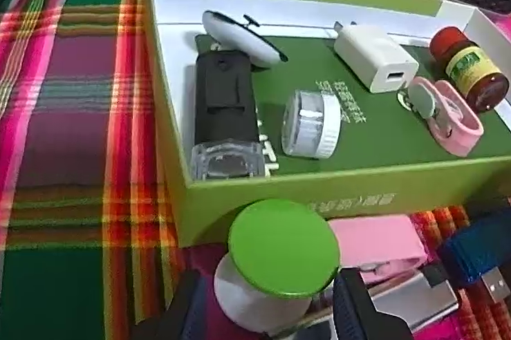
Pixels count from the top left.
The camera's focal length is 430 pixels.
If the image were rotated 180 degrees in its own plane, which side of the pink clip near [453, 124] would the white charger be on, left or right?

right

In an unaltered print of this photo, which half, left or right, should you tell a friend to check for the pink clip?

right

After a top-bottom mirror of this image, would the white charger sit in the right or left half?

right

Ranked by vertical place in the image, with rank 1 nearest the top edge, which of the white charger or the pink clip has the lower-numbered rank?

the white charger

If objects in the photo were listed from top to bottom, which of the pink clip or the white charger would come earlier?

the white charger

